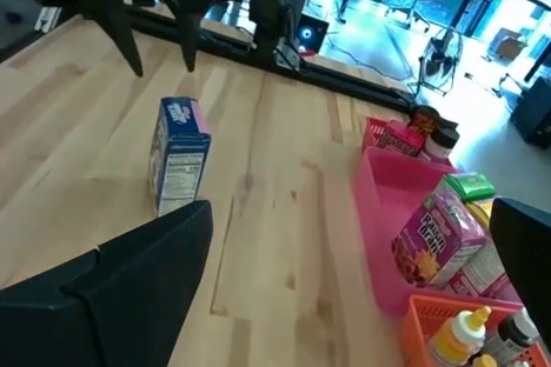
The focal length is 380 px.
To slide the purple Raisin Bran box at <440, 238> away from the centre of the photo, which side of it should I push, right or left?
(A) left
(B) right
Answer:
(A) left
In a selfie-style mirrored version of this photo, is the blue box at <181, 140> on the left side?
(A) no
(B) yes
Answer:
(A) no
